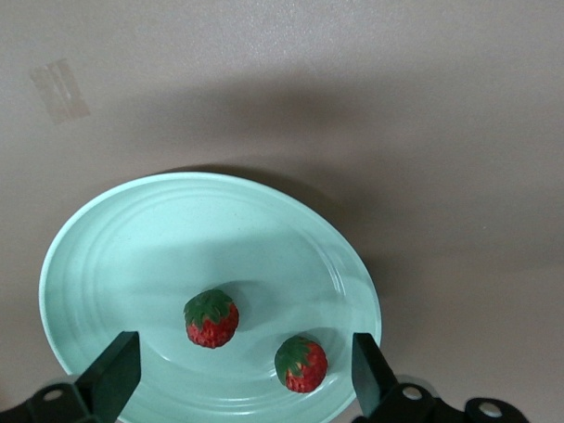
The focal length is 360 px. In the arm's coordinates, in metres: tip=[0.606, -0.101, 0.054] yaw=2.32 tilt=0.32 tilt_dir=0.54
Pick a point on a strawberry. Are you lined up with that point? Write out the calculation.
Strawberry: at (212, 312)
Where the gripper would land: (258, 271)
Offset right in the image ≈ -0.024 m
Offset up in the image ≈ -0.012 m
Image right, in the arm's axes = (cos(yaw), sin(yaw)) = (cos(2.32), sin(2.32)) = (-0.681, 0.732)
Image up, in the arm's axes = (-sin(yaw), cos(yaw)) = (-0.732, -0.681)
Move = offset right · image right + offset up · image up = -0.024 · (-0.681, 0.732) + (-0.012) · (-0.732, -0.681) = (0.025, -0.009) m
Goal = tip + move = (0.606, -0.101) + (0.025, -0.009) = (0.631, -0.110) m
Distance to move = √(0.025² + (-0.009)²) = 0.027 m
Lined up (within 0.02 m)? 0.027 ≥ 0.02, so no
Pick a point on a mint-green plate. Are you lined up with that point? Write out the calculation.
Mint-green plate: at (165, 237)
Where the gripper would land: (258, 271)
Offset right in the image ≈ -0.054 m
Offset up in the image ≈ 0.021 m
Image right, in the arm's axes = (cos(yaw), sin(yaw)) = (cos(2.32), sin(2.32)) = (-0.681, 0.732)
Image up, in the arm's axes = (-sin(yaw), cos(yaw)) = (-0.732, -0.681)
Move = offset right · image right + offset up · image up = -0.054 · (-0.681, 0.732) + 0.021 · (-0.732, -0.681) = (0.021, -0.054) m
Goal = tip + move = (0.606, -0.101) + (0.021, -0.054) = (0.627, -0.155) m
Distance to move = √(0.021² + (-0.054)²) = 0.058 m
Lined up (within 0.02 m)? 0.058 ≥ 0.02, so no
